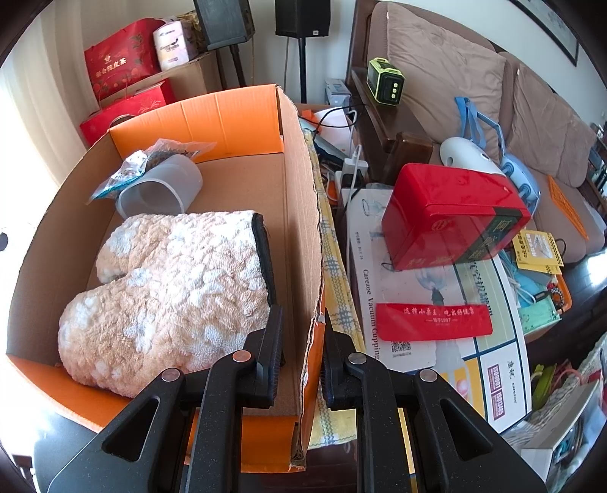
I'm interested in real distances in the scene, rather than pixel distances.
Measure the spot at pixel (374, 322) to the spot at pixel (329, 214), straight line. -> Roughly 128mm.
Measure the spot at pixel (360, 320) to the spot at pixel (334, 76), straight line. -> Roughly 1018mm.
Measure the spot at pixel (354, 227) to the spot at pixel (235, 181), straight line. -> Roughly 171mm.
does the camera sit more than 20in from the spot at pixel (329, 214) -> no
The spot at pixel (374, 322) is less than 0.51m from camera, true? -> yes
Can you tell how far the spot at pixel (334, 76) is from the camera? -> About 805mm.
